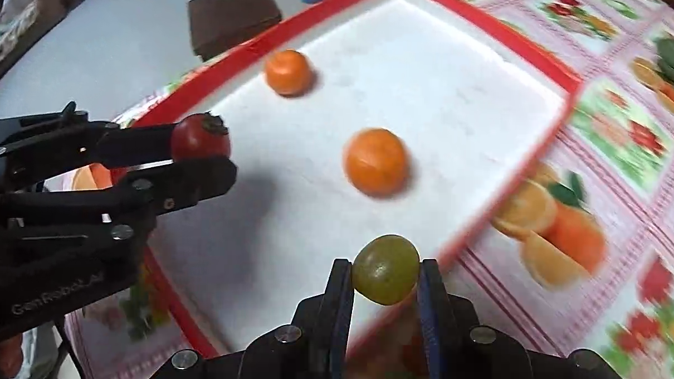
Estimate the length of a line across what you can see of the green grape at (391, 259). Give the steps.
Actual size ≈ 2.5 cm
Endpoints: (370, 299), (403, 238)
Size in pixels = √((403 − 370)² + (299 − 238)²) = 69 px
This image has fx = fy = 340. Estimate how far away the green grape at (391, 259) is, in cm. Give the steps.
Distance = focal length × actual size / size in pixels = 340 × 2.5 / 69 = 12.3 cm
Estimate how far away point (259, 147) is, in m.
0.216
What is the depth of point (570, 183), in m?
0.208
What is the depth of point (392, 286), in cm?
11.2
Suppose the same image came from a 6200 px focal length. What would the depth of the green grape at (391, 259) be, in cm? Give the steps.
Distance = focal length × actual size / size in pixels = 6200 × 2.5 / 69 = 224.6 cm
